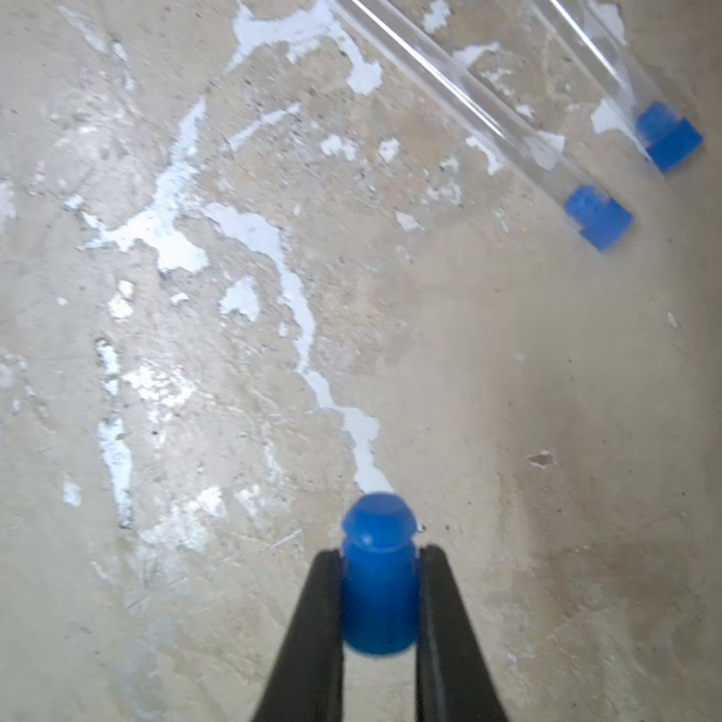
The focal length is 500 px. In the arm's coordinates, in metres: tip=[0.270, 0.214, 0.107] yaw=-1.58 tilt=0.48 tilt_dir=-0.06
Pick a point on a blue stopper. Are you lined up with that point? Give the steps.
Blue stopper: at (381, 554)
Where the gripper would land: (373, 582)
Offset right in the image: about 0.001 m
Offset up in the image: about 0.010 m
Image right, in the arm's axes = (cos(yaw), sin(yaw)) = (cos(-1.58), sin(-1.58)) = (-0.009, -1.000)
Image up, in the arm's axes = (-sin(yaw), cos(yaw)) = (1.000, -0.009)
Move = offset right * image right + offset up * image up = 0.001 * (-0.009, -1.000) + 0.010 * (1.000, -0.009) = (0.010, -0.001) m
Target = tip + move = (0.270, 0.214) + (0.010, -0.001) = (0.280, 0.213) m
Distance to move = sqrt(0.010^2 + (-0.001)^2) = 0.010 m
Lined up (within 0.02 m)? 0.010 < 0.02, so yes
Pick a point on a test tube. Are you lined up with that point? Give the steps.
Test tube: at (490, 121)
Where the gripper would land: (373, 582)
Offset right in the image: about 0.047 m
Offset up in the image: about 0.114 m
Image right, in the arm's axes = (cos(yaw), sin(yaw)) = (cos(-1.58), sin(-1.58)) = (-0.009, -1.000)
Image up, in the arm's axes = (-sin(yaw), cos(yaw)) = (1.000, -0.009)
Move = offset right * image right + offset up * image up = 0.047 * (-0.009, -1.000) + 0.114 * (1.000, -0.009) = (0.114, -0.048) m
Target = tip + move = (0.270, 0.214) + (0.114, -0.048) = (0.384, 0.166) m
Distance to move = sqrt(0.114^2 + (-0.048)^2) = 0.124 m
Lined up (within 0.02 m)? 0.124 >= 0.02, so no
